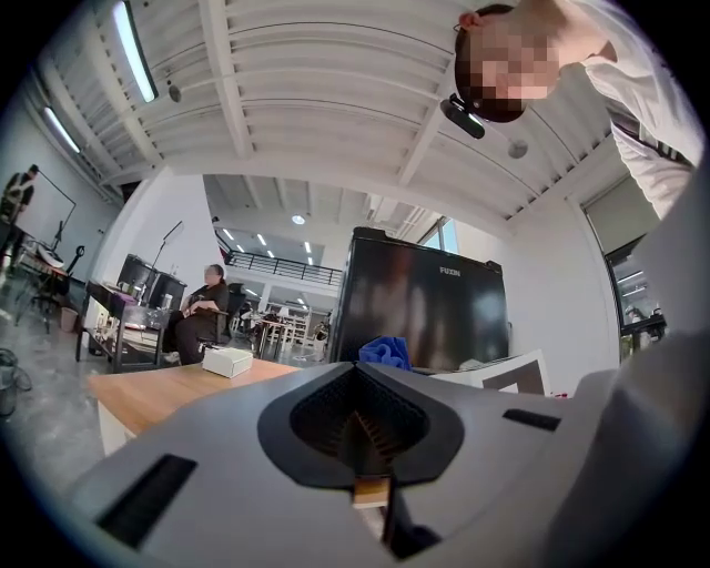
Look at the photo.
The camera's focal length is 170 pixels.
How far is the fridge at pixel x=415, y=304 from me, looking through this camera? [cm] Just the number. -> 29.2
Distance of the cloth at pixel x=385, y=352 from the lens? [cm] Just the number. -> 22.6
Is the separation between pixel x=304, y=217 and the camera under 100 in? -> no
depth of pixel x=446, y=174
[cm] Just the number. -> 169.8
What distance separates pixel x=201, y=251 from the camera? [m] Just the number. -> 3.249
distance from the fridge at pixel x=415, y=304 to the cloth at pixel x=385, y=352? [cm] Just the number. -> 11.1
